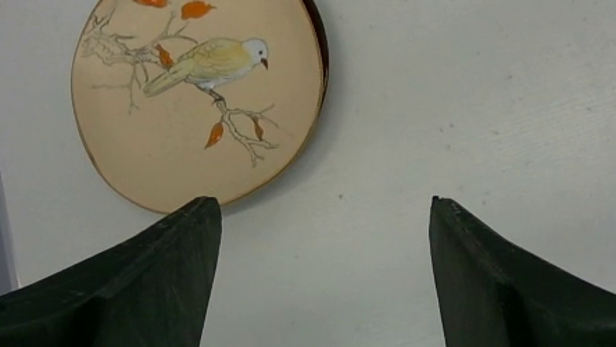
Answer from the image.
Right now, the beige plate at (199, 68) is 29.1 cm from the gripper tips.
